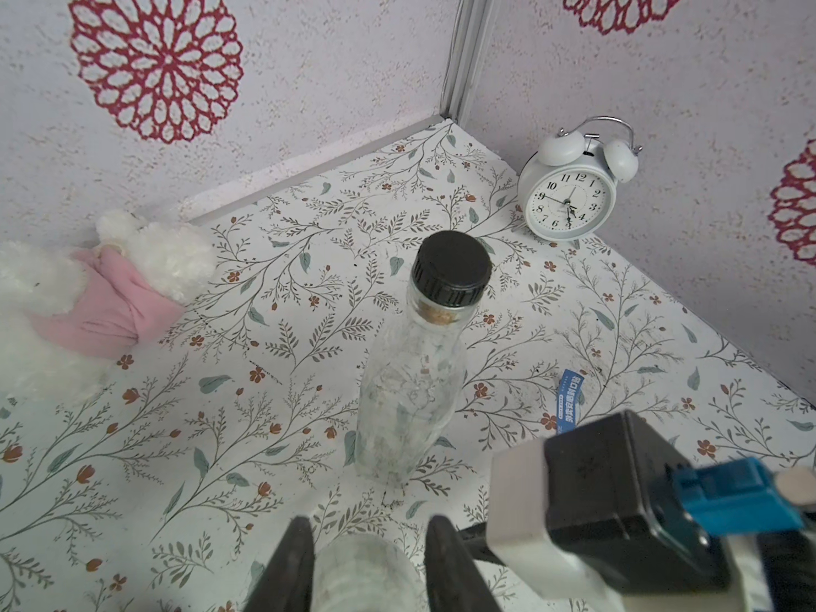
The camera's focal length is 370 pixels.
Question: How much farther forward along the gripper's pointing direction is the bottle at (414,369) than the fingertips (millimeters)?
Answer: 94 mm.

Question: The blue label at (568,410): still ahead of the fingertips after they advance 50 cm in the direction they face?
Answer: No.

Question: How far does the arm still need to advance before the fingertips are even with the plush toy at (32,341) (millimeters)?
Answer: 202 mm.

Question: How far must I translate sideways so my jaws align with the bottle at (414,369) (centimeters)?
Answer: 1.9 cm right.

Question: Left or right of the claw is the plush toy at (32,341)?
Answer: Left.

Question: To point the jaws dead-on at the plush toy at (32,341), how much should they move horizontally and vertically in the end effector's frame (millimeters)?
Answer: 280 mm left, 60 mm down.

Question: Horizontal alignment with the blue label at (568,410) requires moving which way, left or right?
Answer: Right.

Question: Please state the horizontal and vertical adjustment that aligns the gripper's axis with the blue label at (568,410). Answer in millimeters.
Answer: 204 mm right, 164 mm down.

